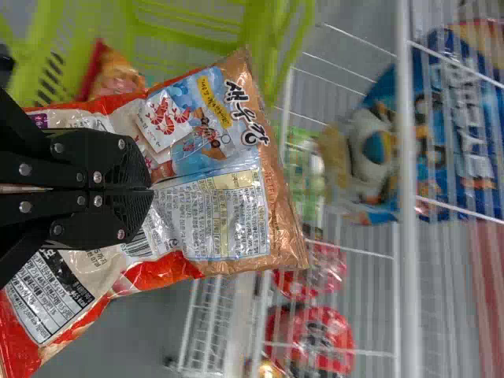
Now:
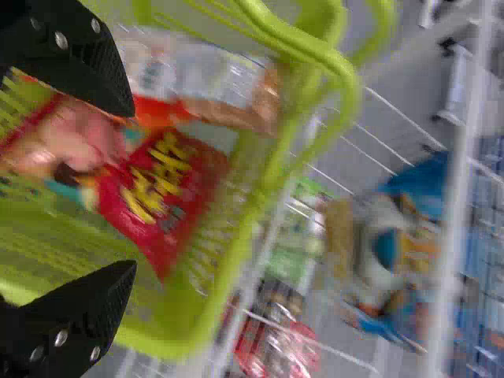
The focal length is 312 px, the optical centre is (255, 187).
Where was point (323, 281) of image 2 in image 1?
[332, 195]
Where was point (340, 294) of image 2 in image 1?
[348, 198]
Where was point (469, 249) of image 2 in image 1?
[436, 125]
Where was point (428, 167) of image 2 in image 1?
[393, 74]
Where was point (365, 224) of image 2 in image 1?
[352, 136]
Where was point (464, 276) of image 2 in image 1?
[436, 147]
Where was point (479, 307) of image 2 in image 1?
[451, 164]
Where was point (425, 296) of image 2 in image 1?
hidden
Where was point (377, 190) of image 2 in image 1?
[356, 108]
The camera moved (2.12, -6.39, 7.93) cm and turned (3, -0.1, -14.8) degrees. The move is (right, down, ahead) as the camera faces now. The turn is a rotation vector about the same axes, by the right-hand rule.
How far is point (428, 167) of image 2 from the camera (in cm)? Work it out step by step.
Same point in image 1: (393, 74)
Lens distortion: small
Without the rotation = (393, 74) rotated by (-3, 0.1, 14.8) degrees = (414, 130)
Shift in y = 130 - 167 = -37 px
Pixels from centre = 130 - 187 = -57 px
Depth = (focal length · move down - pixels from centre · move ahead) / shift = (312 · (-6.39) - (-57) · 7.93) / (-37) = (-1993.68 - (-452.01)) / (-37) = -1541.67 / (-37) = 41.7 cm
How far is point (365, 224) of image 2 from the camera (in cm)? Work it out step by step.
Same point in image 1: (352, 136)
Lens distortion: small
Without the rotation = (352, 136) rotated by (-3, 0.1, 14.8) degrees = (360, 179)
Shift in y = 179 - 224 = -45 px
Pixels from centre = 179 - 187 = -8 px
Depth = (focal length · move down - pixels from centre · move ahead) / shift = (312 · (-6.39) - (-8) · 7.93) / (-45) = (-1993.68 - (-63.44)) / (-45) = -1930.24 / (-45) = 42.9 cm
